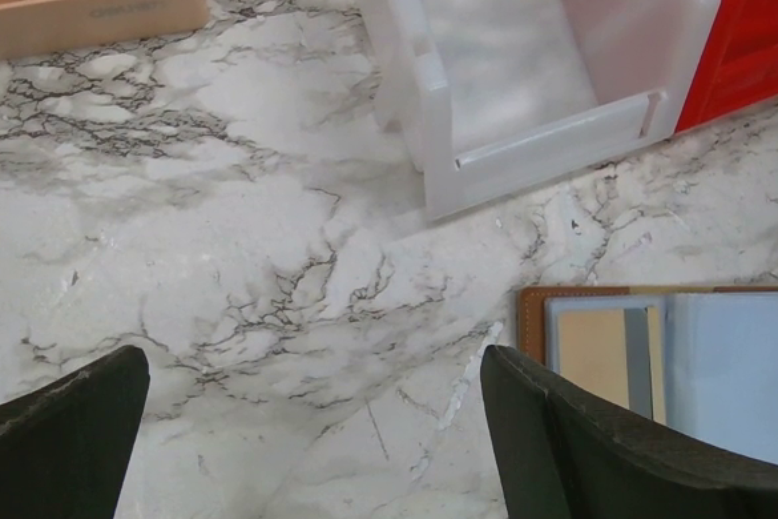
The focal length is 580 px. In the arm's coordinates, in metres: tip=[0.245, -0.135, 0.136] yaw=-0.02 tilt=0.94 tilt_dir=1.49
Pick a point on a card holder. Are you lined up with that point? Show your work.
Card holder: at (717, 359)
Going straight down, the gripper lands at: (304, 343)
Gap right in the picture: about 0.201 m
Gap up in the picture: about -0.008 m
Picture right, in the arm's axes = (cos(yaw), sin(yaw)) = (cos(-0.02), sin(-0.02)) = (1.000, -0.020)
Picture up, in the arm's axes = (-sin(yaw), cos(yaw)) = (0.020, 1.000)
Move = gap right * picture right + gap up * picture up = 0.201 * (1.000, -0.020) + (-0.008) * (0.020, 1.000) = (0.201, -0.012) m
Goal = tip + move = (0.245, -0.135) + (0.201, -0.012) = (0.446, -0.147) m
Distance to move = sqrt(0.201^2 + (-0.012)^2) = 0.201 m
Lined up (within 0.02 m)? 0.201 >= 0.02, so no
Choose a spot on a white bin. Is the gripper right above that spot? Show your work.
White bin: at (540, 52)
Going straight down, the gripper lands at: (304, 343)
Gap right in the picture: about 0.115 m
Gap up in the picture: about 0.143 m
Picture right, in the arm's axes = (cos(yaw), sin(yaw)) = (cos(-0.02), sin(-0.02)) = (1.000, -0.020)
Picture up, in the arm's axes = (-sin(yaw), cos(yaw)) = (0.020, 1.000)
Move = gap right * picture right + gap up * picture up = 0.115 * (1.000, -0.020) + 0.143 * (0.020, 1.000) = (0.118, 0.141) m
Goal = tip + move = (0.245, -0.135) + (0.118, 0.141) = (0.363, 0.006) m
Distance to move = sqrt(0.118^2 + 0.141^2) = 0.184 m
Lined up (within 0.02 m)? 0.184 >= 0.02, so no
